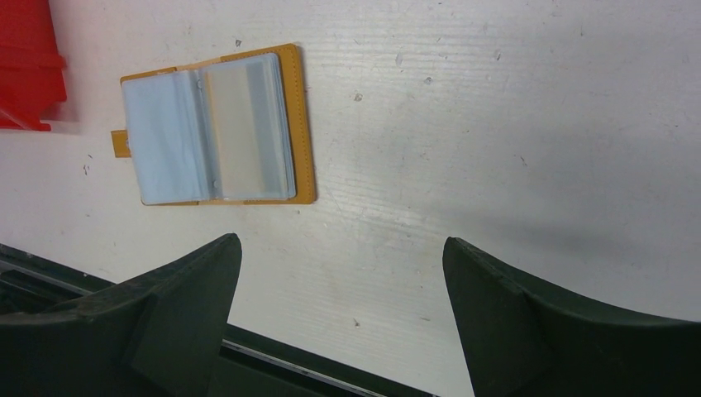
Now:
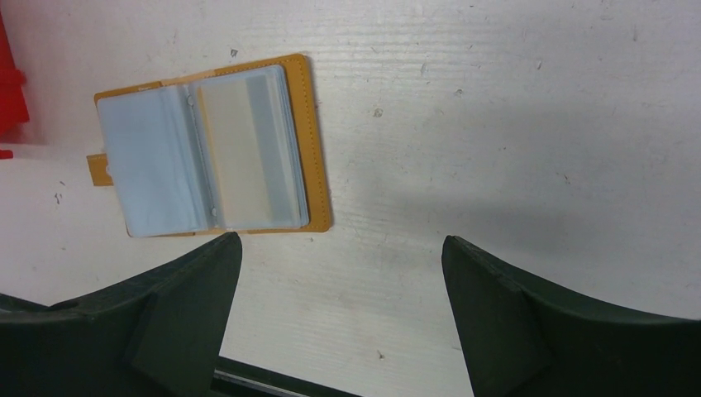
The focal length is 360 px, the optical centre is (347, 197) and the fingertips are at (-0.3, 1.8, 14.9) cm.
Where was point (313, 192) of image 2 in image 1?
[300, 168]
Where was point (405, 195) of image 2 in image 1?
[380, 173]
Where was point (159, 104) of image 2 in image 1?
[174, 87]
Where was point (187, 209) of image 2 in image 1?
[192, 181]
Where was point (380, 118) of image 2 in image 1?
[360, 102]
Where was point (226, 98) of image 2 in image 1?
[229, 82]
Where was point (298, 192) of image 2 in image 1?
[287, 168]
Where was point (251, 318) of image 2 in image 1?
[244, 284]
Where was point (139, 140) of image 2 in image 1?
[154, 117]
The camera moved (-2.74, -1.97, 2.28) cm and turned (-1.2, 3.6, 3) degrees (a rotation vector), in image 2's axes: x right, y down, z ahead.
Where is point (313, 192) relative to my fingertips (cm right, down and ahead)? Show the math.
In image 1: (300, 168)
Lens distortion: small
With the camera's turn undone = (300, 168) rotated by (1.2, -3.6, -3) degrees = (275, 163)
Parallax in x = 275 - 313 = -38 px
Pixels from centre = 275 - 347 = -72 px
Depth = (focal length × move right - pixels from centre × move ahead) / parallax = (360 × (-2.74) - (-72) × 2.28) / (-38) = (-986.4 - (-164.16)) / (-38) = -822.24 / (-38) = 21.6 cm
Right of the camera = (x - centre x) × depth / focal length = (313 - 347) × 21.6 / 360 = -2.0 cm
Down from the camera = (y - centre y) × depth / focal length = (192 - 197) × 21.6 / 360 = -0.3 cm
Offset = (right, down, depth) - fingertips = (-2.0, -0.3, 21.6) - (-0.3, 1.8, 14.9) = (-1.7, -2.1, 6.7) cm
Between the fingers? no
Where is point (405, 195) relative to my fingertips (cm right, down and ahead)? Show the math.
In image 1: (380, 173)
Lens distortion: small
With the camera's turn undone = (380, 173) rotated by (1.2, -3.6, -3) degrees = (356, 164)
Parallax in x = 356 - 405 = -49 px
Pixels from centre = 356 - 347 = 9 px
Depth = (focal length × move right - pixels from centre × move ahead) / parallax = (360 × (-2.74) - 9 × 2.28) / (-49) = (-986.4 - 20.52) / (-49) = -1006.92 / (-49) = 20.5 cm
Right of the camera = (x - centre x) × depth / focal length = (405 - 347) × 20.5 / 360 = 3.3 cm
Down from the camera = (y - centre y) × depth / focal length = (195 - 197) × 20.5 / 360 = -0.1 cm
Offset = (right, down, depth) - fingertips = (3.3, -0.1, 20.5) - (-0.3, 1.8, 14.9) = (3.6, -1.9, 5.6) cm
Between the fingers? no
